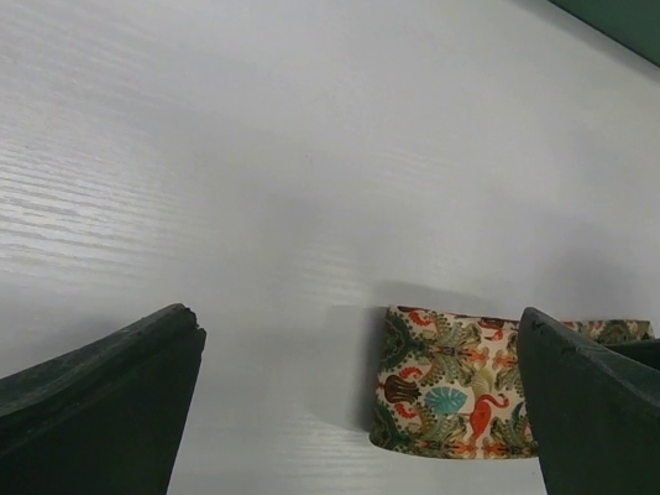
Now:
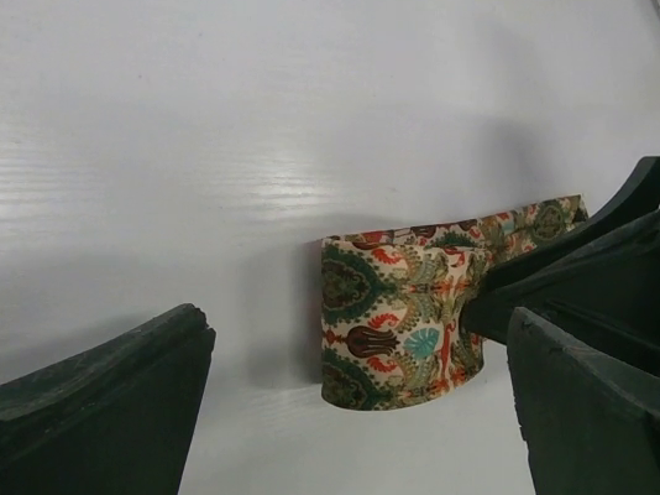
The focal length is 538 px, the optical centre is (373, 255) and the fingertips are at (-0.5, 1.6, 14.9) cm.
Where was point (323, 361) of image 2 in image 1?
[373, 407]
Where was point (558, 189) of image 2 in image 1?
[627, 312]
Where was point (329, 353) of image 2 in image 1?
[375, 398]
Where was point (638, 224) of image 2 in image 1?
out of view
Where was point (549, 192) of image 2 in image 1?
[618, 313]
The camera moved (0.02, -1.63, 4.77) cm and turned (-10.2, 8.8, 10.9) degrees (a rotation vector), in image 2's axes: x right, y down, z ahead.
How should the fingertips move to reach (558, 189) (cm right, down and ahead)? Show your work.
Same point in image 1: (627, 312)
Lens distortion: too large to triangulate
Estimated depth ≈ 37.3 cm
Right of the camera = (x - centre x) · depth / focal length = (558 - 373) · 37.3 / 538 = 12.8 cm
Down from the camera = (y - centre y) · depth / focal length = (189 - 255) · 37.3 / 538 = -4.6 cm
From the fingertips = (right, down, depth) - fingertips = (12.8, -4.6, 37.3) - (-0.5, 1.6, 14.9) = (13.3, -6.2, 22.4) cm
Would closing now pinch that exact spot? no
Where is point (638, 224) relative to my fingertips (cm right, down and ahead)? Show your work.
Same point in image 1: out of view, so can't triangulate
Estimated depth ≈ 21.4 cm
Right of the camera = (x - centre x) · depth / focal length = (638 - 373) · 21.4 / 538 = 10.5 cm
Down from the camera = (y - centre y) · depth / focal length = (224 - 255) · 21.4 / 538 = -1.2 cm
From the fingertips = (right, down, depth) - fingertips = (10.5, -1.2, 21.4) - (-0.5, 1.6, 14.9) = (11.0, -2.8, 6.5) cm
Would closing now pinch that exact spot? no
